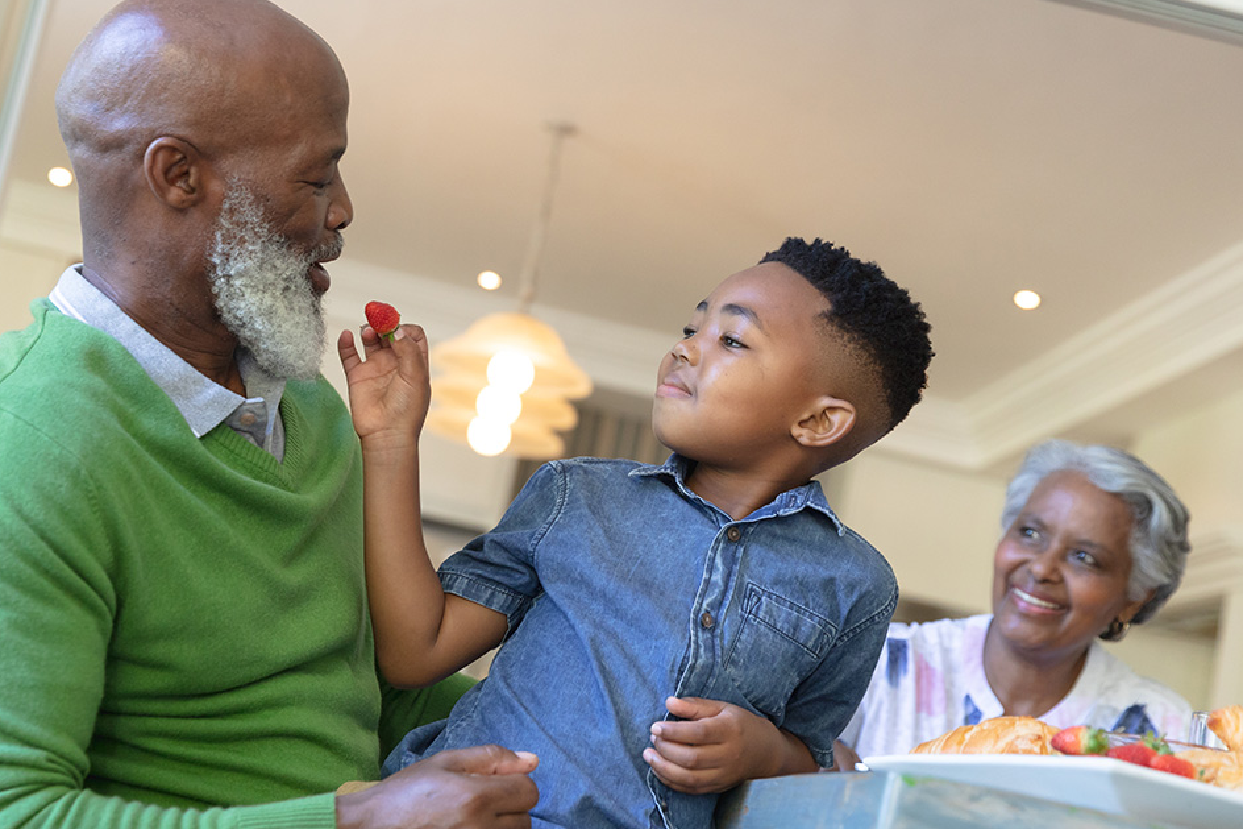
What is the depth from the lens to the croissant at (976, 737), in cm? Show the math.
Edge pixels: (910, 751), (1053, 752)
Real size parallel to the image plane ≈ 10.7 cm
Apparent size = sqrt((1053 - 910)^2 + (752 - 751)^2) = 143 px
Focal length ≈ 1450 px
Distance from the camera = focal length * real size / apparent size = 1450 * 10.7 / 143 = 108.5 cm
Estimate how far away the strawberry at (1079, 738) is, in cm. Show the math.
Edge pixels: (1050, 741), (1109, 741)
Real size parallel to the image plane ≈ 3.9 cm
Apparent size = 1109 - 1050 = 59 px
Distance from the camera = focal length * real size / apparent size = 1450 * 3.9 / 59 = 95.8 cm
